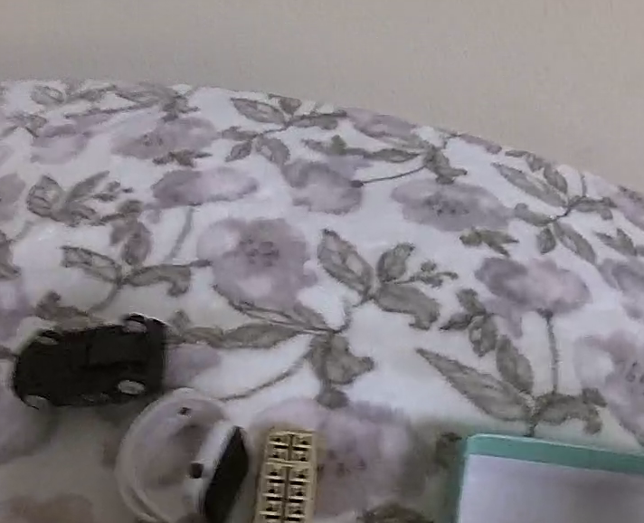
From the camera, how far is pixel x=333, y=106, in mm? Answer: Around 437 mm.
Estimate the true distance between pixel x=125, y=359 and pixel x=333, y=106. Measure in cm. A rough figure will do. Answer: About 29 cm.
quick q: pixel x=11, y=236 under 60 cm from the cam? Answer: yes
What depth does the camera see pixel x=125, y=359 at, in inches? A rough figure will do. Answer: That's 8 in.
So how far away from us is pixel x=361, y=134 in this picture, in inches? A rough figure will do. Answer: Its depth is about 16 in.
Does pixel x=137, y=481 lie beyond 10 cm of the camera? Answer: yes
